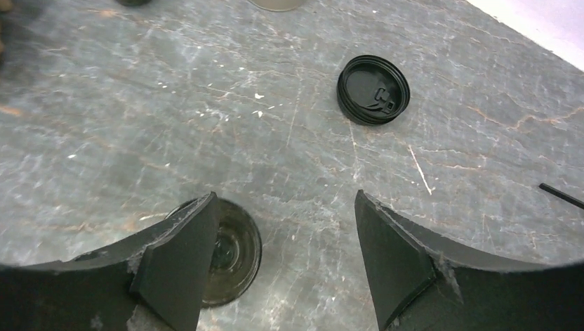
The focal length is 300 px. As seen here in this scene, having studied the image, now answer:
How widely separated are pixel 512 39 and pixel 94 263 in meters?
0.62

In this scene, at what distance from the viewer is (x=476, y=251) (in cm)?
8.1

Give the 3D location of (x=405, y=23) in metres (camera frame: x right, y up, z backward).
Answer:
(0.174, 0.218, -0.464)

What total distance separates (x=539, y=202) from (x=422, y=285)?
44.8 centimetres

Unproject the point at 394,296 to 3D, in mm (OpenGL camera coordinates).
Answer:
(33, -43, -98)

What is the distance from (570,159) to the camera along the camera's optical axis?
17.17 inches

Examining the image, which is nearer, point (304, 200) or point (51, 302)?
point (51, 302)

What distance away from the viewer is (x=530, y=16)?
0.49 m

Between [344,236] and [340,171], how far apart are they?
8.0cm

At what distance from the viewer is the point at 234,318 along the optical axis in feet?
1.04

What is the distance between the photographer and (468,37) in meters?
0.47

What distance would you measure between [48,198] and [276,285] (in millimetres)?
266

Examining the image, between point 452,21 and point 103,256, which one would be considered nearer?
point 103,256

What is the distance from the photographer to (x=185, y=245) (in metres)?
0.10

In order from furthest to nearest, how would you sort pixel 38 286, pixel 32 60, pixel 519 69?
1. pixel 519 69
2. pixel 32 60
3. pixel 38 286

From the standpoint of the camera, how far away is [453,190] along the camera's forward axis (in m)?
0.40

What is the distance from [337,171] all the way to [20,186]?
1.170ft

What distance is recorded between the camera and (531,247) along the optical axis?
0.39 meters

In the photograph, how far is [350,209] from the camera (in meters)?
0.37

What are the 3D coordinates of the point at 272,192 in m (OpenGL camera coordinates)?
(-0.023, -0.033, -0.361)

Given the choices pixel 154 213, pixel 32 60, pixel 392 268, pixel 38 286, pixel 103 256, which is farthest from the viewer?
pixel 32 60

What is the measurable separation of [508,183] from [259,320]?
368 mm

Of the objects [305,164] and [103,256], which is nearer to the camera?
[103,256]
